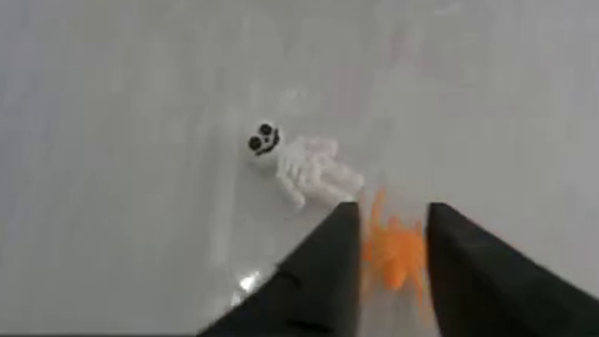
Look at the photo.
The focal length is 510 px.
1. Using depth, how far is the surface at (591, 7) from the surface at (232, 105), in centimeters?
12.6 centimetres
2. From the surface at (108, 240), how far is the surface at (242, 80), in centimeters?
5.9 centimetres
3. Does the surface at (232, 105) fall at a range of less than 9 centimetres from the camera? True or false?
false
4. I want to know how far the surface at (491, 187) is from the surface at (182, 256). (in centimeters)
8.9 centimetres
5. Estimate the camera's range to the surface at (108, 240). (in centimeters)
14.5 centimetres
6. If I'm looking through this camera, how far away is the surface at (438, 171), in centimeters?
14.7 centimetres
